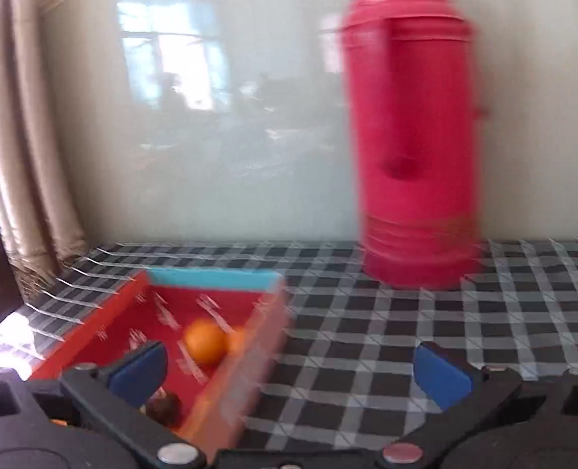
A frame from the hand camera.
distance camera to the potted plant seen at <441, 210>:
Not found
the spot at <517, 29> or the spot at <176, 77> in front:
The spot at <517, 29>
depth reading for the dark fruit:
25 cm
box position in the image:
<250, 358>
